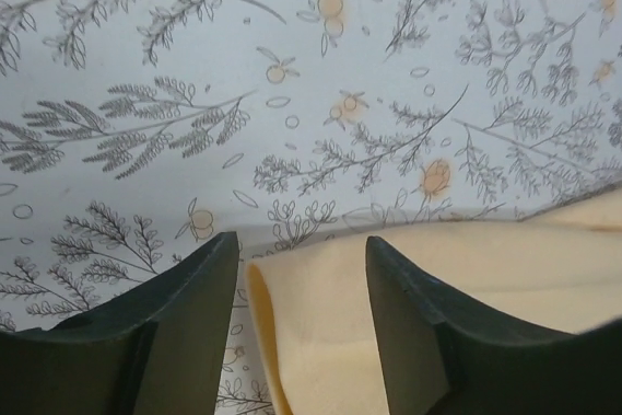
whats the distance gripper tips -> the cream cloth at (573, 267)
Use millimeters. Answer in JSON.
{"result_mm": 209}
